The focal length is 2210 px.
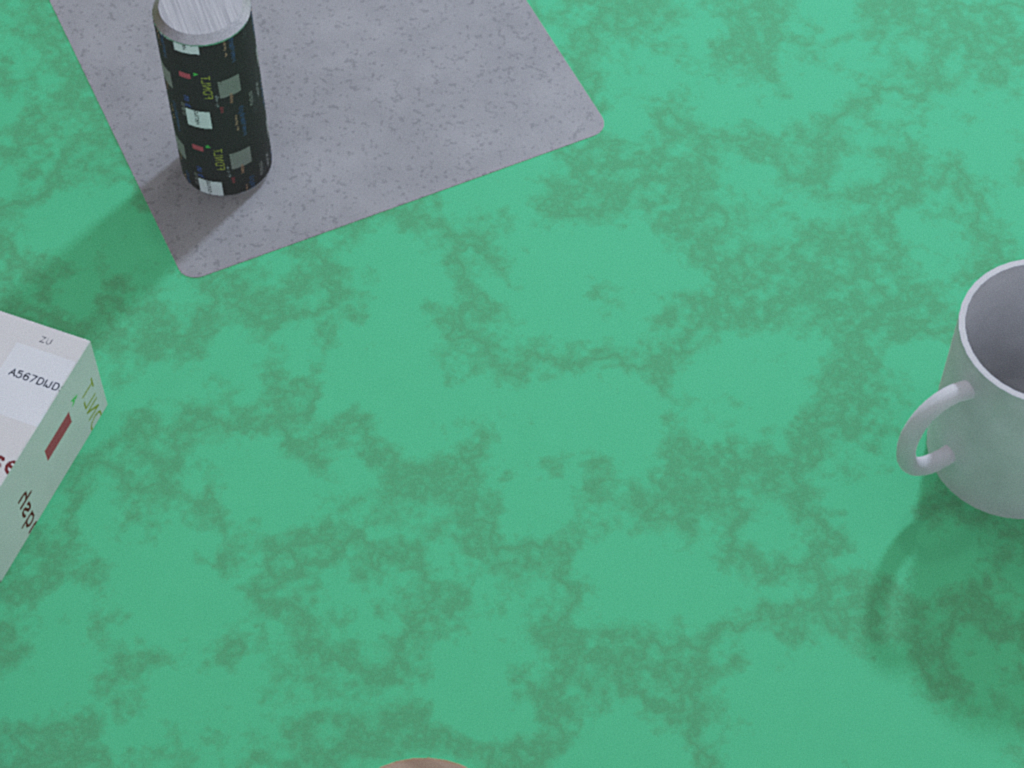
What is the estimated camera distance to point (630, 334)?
1.227 m

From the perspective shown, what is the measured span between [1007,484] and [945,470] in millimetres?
39

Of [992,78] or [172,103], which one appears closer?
[172,103]

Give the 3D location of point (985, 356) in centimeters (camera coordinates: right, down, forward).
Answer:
(25.4, -1.5, 118.5)

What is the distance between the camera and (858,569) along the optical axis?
114.2cm

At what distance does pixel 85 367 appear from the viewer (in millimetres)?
1156

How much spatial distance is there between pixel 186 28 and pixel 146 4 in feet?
0.680

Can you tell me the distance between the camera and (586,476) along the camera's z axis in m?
1.174

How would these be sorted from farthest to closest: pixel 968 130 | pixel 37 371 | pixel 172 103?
1. pixel 968 130
2. pixel 172 103
3. pixel 37 371

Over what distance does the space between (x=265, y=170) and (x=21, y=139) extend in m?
0.151

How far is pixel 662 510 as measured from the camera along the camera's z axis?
1.162m

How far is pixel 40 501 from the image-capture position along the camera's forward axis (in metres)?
1.154

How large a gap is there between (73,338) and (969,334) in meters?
0.467

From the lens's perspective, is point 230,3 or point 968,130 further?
point 968,130

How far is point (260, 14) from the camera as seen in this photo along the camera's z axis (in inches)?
53.75

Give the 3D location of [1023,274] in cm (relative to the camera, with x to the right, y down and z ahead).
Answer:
(26.1, -5.6, 112.9)

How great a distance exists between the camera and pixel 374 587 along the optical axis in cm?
113.6
